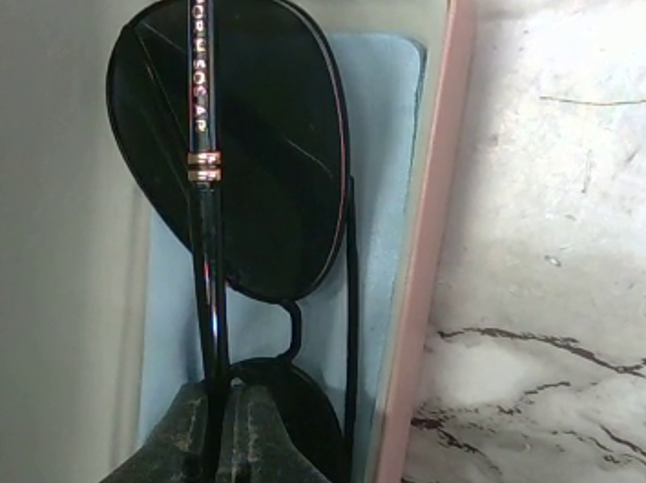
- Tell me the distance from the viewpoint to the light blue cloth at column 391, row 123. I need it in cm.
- 15.2 centimeters
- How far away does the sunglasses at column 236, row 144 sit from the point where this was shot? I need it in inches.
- 5.4 inches
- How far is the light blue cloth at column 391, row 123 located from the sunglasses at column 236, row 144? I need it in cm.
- 3.4 centimeters
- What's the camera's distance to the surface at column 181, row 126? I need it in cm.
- 14.0 centimeters
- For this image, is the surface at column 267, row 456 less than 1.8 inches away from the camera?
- No
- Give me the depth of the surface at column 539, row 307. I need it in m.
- 0.139 meters
